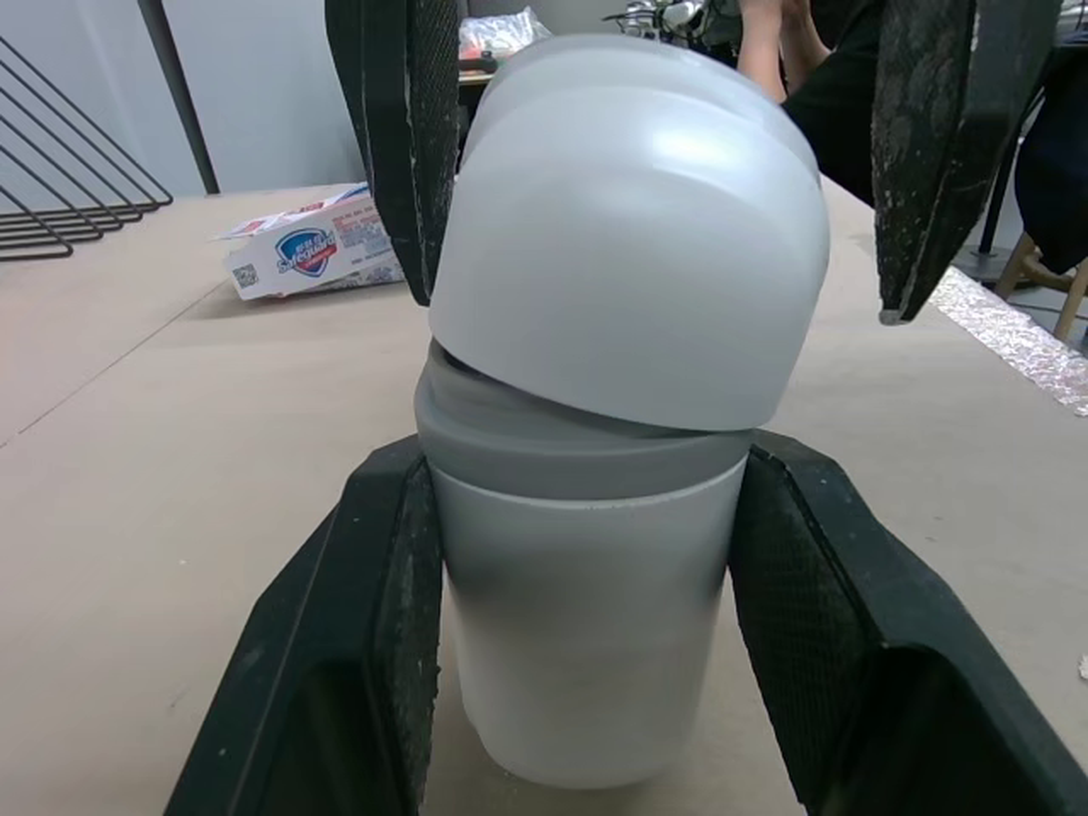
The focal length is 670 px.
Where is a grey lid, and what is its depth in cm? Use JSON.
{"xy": [504, 441], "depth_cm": 7.4}
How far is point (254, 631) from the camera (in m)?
0.064
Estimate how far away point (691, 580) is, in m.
0.083
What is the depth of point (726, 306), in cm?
6.8
